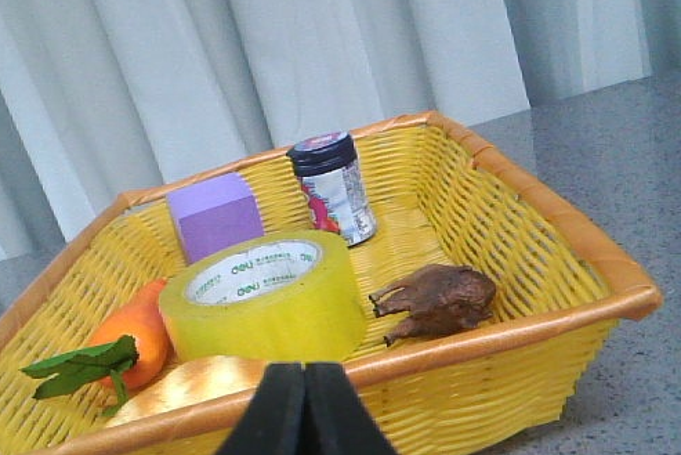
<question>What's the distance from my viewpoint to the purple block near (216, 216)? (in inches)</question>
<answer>around 19.0 inches</answer>
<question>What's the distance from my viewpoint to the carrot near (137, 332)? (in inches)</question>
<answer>around 14.9 inches</answer>
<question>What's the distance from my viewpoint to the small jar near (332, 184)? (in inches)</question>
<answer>around 18.8 inches</answer>
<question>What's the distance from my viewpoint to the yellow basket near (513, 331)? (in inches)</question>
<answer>around 8.4 inches</answer>
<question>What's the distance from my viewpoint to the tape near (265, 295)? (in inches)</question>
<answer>around 13.5 inches</answer>
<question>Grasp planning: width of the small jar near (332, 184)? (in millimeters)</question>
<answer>around 42 millimeters</answer>
